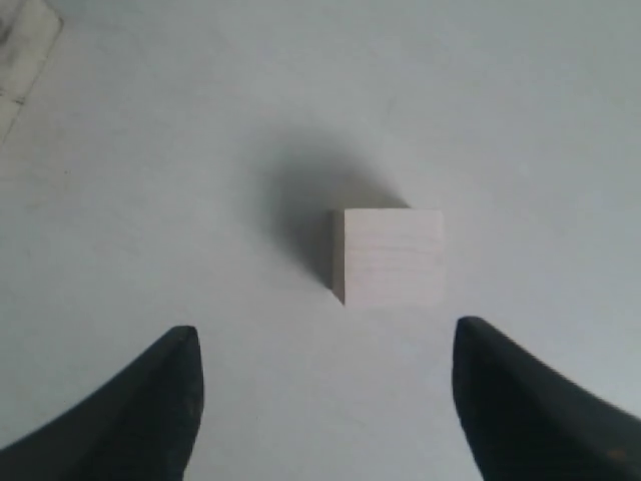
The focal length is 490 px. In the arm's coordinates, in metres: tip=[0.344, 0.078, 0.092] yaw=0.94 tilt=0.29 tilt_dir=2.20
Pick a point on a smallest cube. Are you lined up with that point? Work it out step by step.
Smallest cube: pixel (388, 250)
Where the gripper would land: (296, 273)
Gap right in the image ~ 0.033 m
Gap up in the image ~ 0.017 m
Image right, in the arm's axes = (cos(yaw), sin(yaw)) = (cos(0.94), sin(0.94)) = (0.590, 0.808)
Image up, in the arm's axes = (-sin(yaw), cos(yaw)) = (-0.808, 0.590)
Move = gap right * image right + gap up * image up = 0.033 * (0.590, 0.808) + 0.017 * (-0.808, 0.590) = (0.006, 0.037) m
New position = tip + move = (0.344, 0.078) + (0.006, 0.037) = (0.350, 0.115) m
Distance to move = sqrt(0.006**2 + 0.037**2) = 0.037 m
Lined up (within 0.02 m)? 0.037 >= 0.02, so no
